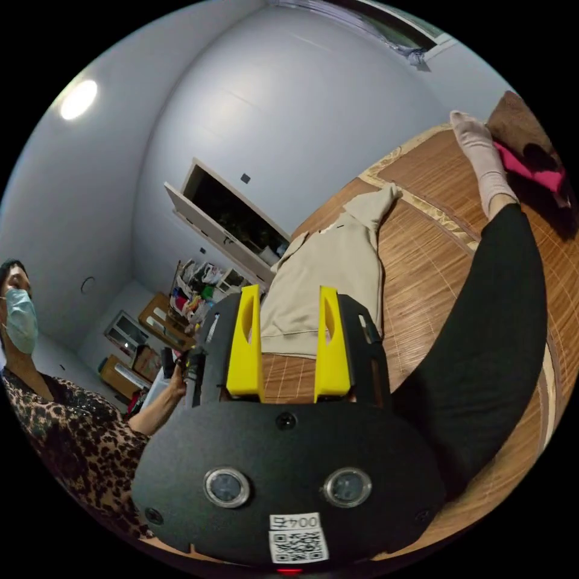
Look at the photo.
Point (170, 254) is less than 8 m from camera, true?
Yes.
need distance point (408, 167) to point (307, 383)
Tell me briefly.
Around 1.09 m.
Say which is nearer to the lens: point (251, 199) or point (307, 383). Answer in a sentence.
That's point (307, 383).
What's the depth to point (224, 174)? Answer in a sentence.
It's about 1.84 m away.
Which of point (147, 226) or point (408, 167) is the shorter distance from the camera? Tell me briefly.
Looks like point (408, 167).
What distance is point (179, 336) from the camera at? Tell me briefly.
About 3.71 m.
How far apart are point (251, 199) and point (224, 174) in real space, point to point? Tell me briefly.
Best guess: 0.52 m.
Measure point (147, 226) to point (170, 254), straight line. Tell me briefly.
Best guess: 0.83 m.
